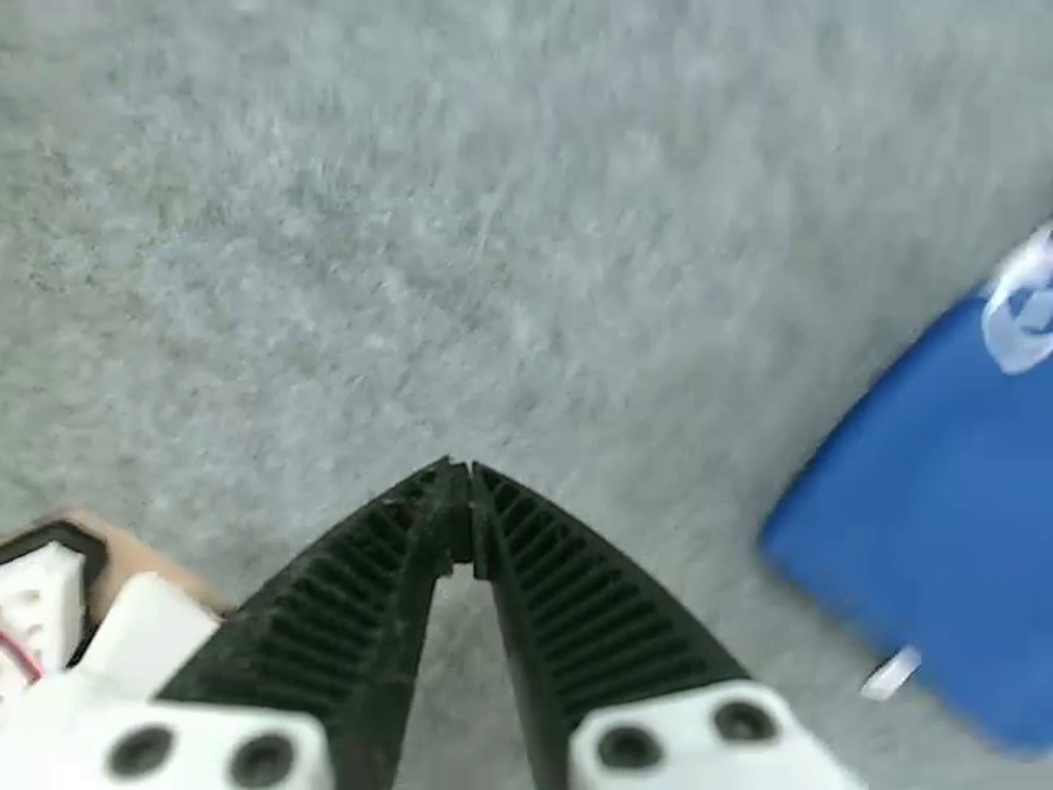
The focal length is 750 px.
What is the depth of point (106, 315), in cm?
19.9
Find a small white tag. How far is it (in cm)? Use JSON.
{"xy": [894, 673], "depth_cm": 26.9}
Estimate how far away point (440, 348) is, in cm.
21.6
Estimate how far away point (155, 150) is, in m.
0.19
